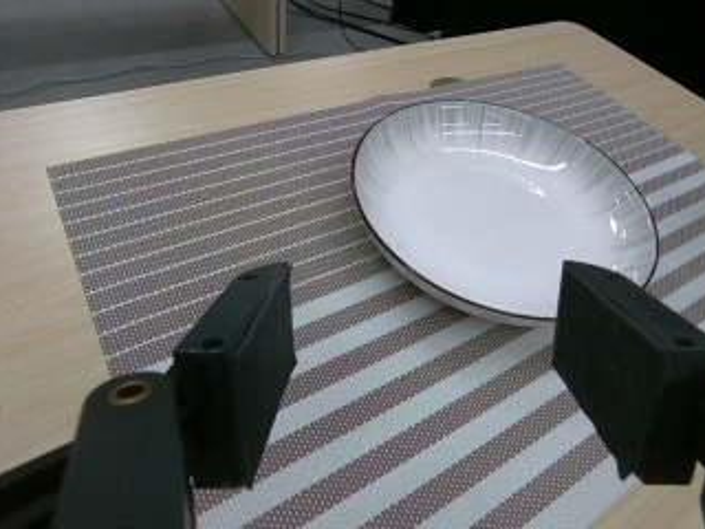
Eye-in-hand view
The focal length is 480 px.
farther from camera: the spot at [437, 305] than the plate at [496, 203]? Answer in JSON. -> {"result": false}
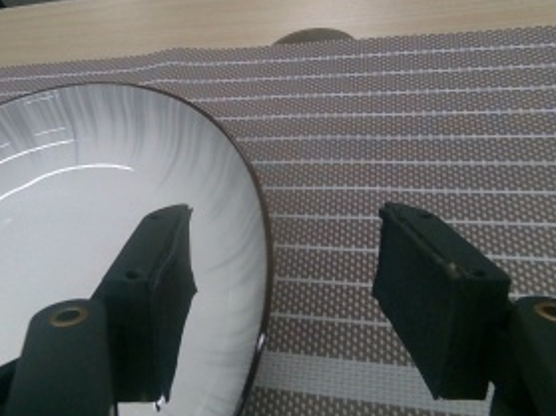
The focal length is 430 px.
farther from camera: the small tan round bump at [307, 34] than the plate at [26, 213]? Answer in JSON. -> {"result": true}
